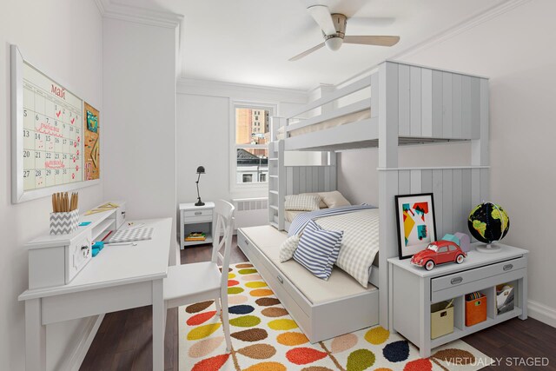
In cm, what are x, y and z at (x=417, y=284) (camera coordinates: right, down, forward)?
(86, 61, 171)

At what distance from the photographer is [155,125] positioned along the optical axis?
103 inches

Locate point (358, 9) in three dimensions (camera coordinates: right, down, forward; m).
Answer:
(0.72, -1.57, 2.49)

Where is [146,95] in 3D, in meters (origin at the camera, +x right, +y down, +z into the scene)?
(-1.23, -0.84, 2.59)

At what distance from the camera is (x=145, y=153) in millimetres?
2600

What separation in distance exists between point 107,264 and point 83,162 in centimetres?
93

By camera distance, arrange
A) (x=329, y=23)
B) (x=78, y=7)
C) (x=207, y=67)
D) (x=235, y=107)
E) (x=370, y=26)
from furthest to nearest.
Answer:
(x=235, y=107) > (x=207, y=67) > (x=370, y=26) > (x=329, y=23) > (x=78, y=7)

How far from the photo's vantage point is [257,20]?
2.74 meters

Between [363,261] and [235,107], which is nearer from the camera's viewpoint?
[363,261]

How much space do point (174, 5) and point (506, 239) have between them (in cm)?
353

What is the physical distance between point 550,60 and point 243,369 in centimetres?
304

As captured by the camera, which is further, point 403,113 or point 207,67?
point 207,67

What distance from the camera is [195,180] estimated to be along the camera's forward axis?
15.1 feet

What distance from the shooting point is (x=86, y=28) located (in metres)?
2.05

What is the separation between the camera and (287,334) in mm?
1940

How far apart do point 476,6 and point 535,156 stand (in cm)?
140

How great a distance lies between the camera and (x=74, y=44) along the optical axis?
1.82 meters

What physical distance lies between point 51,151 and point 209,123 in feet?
10.9

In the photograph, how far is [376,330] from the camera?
195 centimetres

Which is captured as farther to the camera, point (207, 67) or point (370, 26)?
point (207, 67)

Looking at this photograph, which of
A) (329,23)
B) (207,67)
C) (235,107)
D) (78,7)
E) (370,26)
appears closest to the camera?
(78,7)

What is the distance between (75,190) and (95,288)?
35.5 inches

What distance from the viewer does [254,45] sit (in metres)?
3.29
